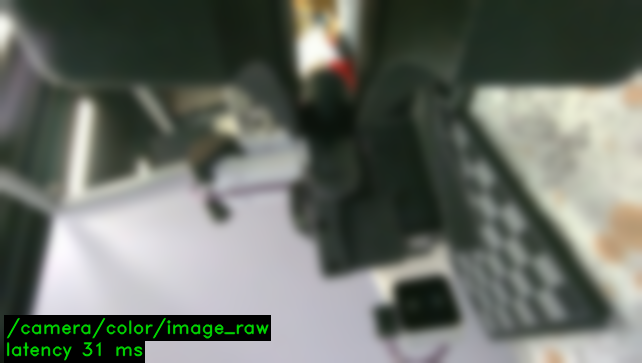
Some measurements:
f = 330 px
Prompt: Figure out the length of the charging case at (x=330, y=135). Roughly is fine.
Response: Roughly 6 centimeters.

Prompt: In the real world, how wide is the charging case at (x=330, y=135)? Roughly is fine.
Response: Roughly 2 centimeters.

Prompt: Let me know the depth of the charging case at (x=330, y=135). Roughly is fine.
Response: Roughly 13 centimeters.

